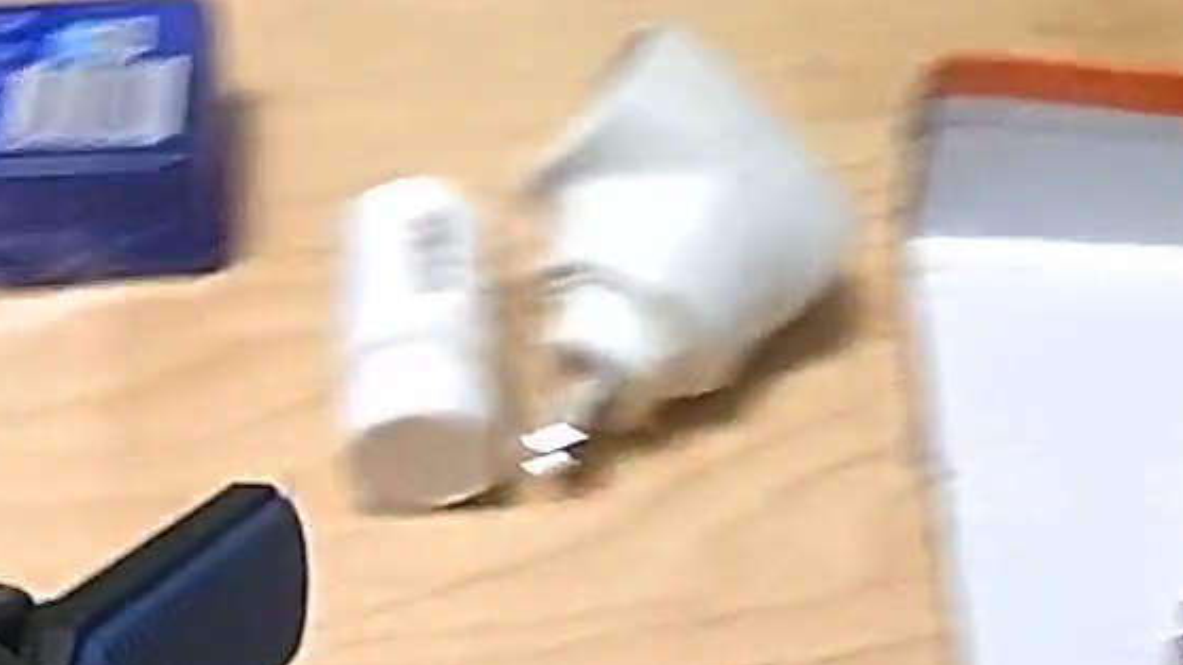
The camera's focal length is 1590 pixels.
Filling the blank in 'the white charger is to the ___ of the small white bottle at 423,336', which word makes it false, left or right?
1) left 2) right
-> 1
Which way does the blue tin at 20,134 travel if it's shoved outward, away from the photo's middle, right or left?
1) left 2) right
-> 1
Suppose the small white bottle at 423,336 and the white charger swapped positions. From the camera's view, which side of the white charger would the small white bottle at 423,336 sit on, left or right?
1) left 2) right
-> 2
